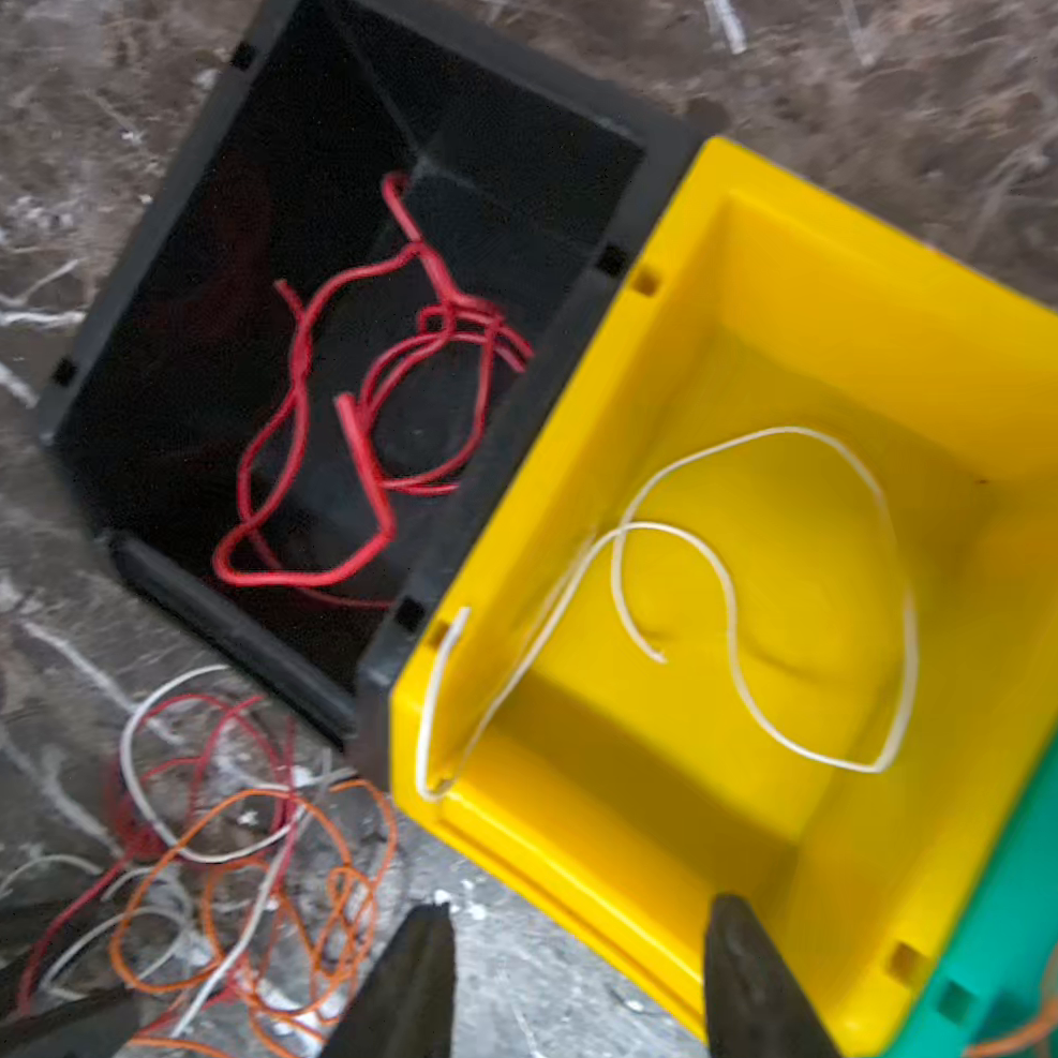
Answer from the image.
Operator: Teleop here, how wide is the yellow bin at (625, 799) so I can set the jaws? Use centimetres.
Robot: 11.9cm
